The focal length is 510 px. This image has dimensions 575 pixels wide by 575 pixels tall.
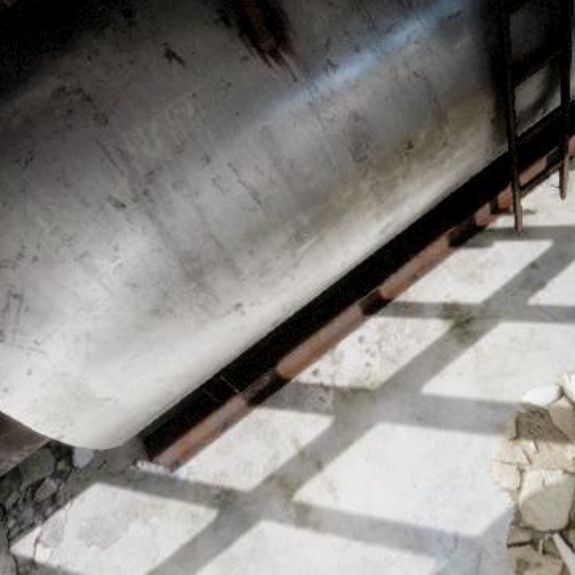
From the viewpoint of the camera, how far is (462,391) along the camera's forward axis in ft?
15.0

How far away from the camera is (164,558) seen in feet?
15.8

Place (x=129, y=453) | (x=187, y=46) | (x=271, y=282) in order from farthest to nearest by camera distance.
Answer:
1. (x=129, y=453)
2. (x=271, y=282)
3. (x=187, y=46)

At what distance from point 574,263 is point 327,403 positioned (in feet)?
8.95

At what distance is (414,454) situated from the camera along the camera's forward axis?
4.44 meters

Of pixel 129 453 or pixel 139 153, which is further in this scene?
pixel 129 453

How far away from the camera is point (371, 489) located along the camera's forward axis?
4434 millimetres

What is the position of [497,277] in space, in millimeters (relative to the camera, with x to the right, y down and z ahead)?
(2109, -117, 5008)

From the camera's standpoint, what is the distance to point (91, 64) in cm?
301

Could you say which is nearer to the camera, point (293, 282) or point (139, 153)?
point (139, 153)

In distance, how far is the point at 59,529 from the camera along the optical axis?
539cm

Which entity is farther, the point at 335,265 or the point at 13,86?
the point at 335,265

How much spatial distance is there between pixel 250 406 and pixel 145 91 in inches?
130

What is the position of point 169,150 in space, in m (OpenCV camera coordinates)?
(-0.71, -0.85, 3.07)

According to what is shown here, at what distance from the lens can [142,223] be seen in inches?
124

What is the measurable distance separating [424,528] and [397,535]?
0.73ft

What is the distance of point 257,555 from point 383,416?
60.7 inches

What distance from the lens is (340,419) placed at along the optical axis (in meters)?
4.87

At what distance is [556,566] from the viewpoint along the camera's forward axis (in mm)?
3669

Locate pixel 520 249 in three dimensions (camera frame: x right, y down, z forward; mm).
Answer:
(2386, -411, 5083)

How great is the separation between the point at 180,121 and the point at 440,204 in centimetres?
366

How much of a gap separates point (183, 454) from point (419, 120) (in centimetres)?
385

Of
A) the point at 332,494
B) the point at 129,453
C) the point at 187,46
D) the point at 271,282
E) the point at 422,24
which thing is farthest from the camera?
the point at 129,453
